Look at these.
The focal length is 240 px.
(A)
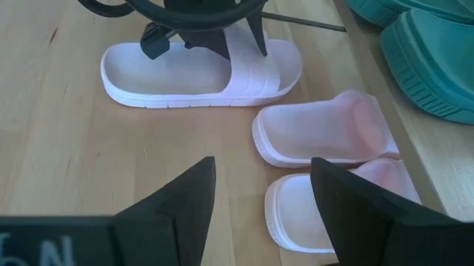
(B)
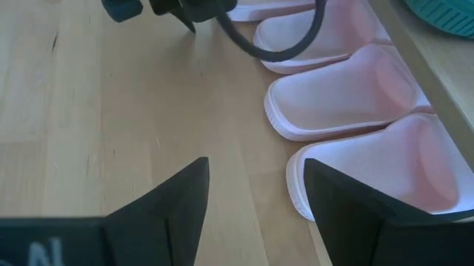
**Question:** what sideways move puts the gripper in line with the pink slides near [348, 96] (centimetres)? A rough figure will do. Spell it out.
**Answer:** Right twelve centimetres

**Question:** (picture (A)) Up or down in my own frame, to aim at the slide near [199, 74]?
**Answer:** Up

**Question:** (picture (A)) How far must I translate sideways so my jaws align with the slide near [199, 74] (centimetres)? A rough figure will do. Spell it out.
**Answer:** Left six centimetres

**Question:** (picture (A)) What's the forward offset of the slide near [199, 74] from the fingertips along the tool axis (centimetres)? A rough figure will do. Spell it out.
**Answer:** Twenty-three centimetres

